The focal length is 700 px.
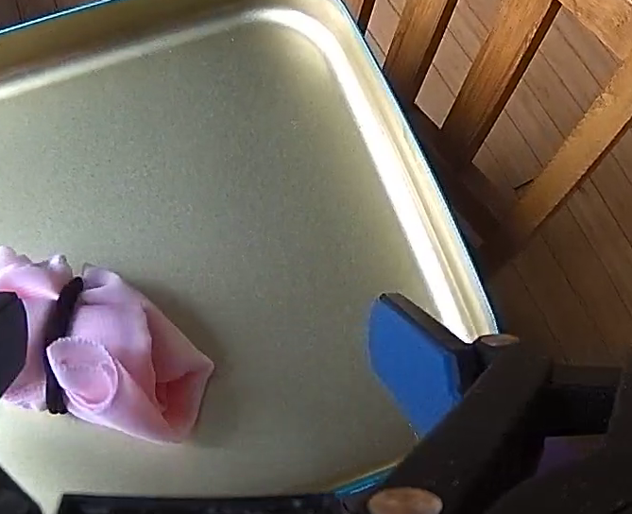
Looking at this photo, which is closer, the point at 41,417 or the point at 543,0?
the point at 41,417

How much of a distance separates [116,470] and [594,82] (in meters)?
0.722

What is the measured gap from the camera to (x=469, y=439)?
0.242ft

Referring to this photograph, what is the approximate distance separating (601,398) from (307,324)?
6.60 inches

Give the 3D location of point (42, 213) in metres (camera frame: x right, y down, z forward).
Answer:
(-0.103, -0.015, 0.255)

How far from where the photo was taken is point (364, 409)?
0.241 m

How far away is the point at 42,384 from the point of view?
205 mm

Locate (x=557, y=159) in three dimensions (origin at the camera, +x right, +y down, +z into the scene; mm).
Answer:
(106, -39, 294)

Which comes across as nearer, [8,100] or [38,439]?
[38,439]

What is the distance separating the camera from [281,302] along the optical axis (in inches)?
9.94

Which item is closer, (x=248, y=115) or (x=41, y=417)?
(x=41, y=417)

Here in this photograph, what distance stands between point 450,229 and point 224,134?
0.321 feet

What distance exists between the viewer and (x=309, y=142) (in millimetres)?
274

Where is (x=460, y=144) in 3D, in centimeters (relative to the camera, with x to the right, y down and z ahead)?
(7.4, -5.5, 35.3)

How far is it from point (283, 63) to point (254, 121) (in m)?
0.029

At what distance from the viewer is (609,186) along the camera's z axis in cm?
72.4

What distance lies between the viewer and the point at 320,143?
0.899 ft

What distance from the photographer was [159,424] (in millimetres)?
207

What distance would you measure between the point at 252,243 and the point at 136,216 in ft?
0.147

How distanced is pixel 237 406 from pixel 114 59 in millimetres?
150

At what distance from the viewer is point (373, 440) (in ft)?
0.777
